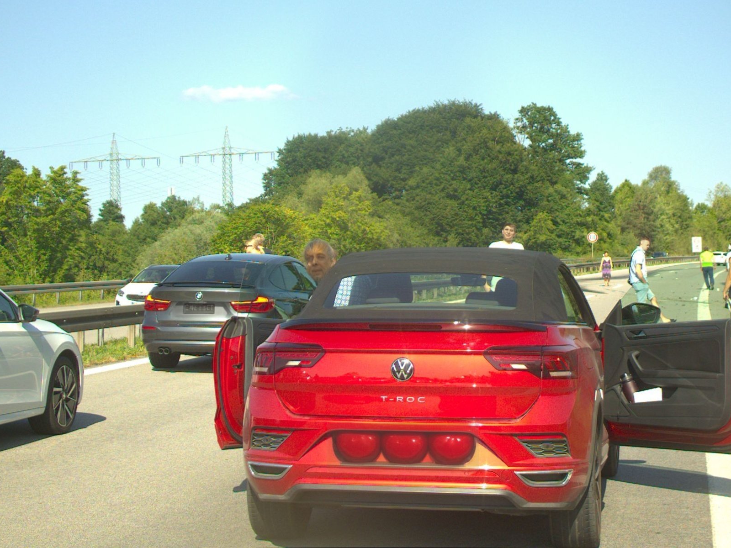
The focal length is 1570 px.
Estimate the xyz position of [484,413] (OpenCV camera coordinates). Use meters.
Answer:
(0.56, 0.65, 7.27)

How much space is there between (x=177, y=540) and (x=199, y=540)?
0.38ft

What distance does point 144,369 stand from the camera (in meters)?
19.7

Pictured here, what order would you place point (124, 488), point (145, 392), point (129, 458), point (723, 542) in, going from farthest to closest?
point (145, 392)
point (129, 458)
point (124, 488)
point (723, 542)

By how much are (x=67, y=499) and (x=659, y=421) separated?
365 cm

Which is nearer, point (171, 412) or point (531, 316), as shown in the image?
point (531, 316)

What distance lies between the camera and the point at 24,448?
39.6 ft

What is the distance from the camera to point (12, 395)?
38.2 feet

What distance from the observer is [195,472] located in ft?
35.1

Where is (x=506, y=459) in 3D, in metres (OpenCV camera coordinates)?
(0.65, 0.85, 7.23)

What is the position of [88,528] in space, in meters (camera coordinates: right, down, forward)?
(-1.52, 1.39, 8.61)

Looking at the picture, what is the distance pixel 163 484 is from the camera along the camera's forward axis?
10244 mm

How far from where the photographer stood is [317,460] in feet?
24.3

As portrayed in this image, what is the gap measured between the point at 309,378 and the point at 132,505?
7.52 ft

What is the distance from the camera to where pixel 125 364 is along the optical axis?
2046 centimetres

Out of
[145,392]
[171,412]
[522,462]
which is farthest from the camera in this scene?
[145,392]

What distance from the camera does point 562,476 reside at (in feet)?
23.9

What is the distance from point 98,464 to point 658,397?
161 inches

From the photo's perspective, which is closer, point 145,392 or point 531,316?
point 531,316

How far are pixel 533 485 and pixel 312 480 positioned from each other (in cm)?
104

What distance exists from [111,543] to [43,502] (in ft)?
4.66

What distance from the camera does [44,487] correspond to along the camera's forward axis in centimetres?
1002

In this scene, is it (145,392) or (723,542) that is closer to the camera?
(723,542)
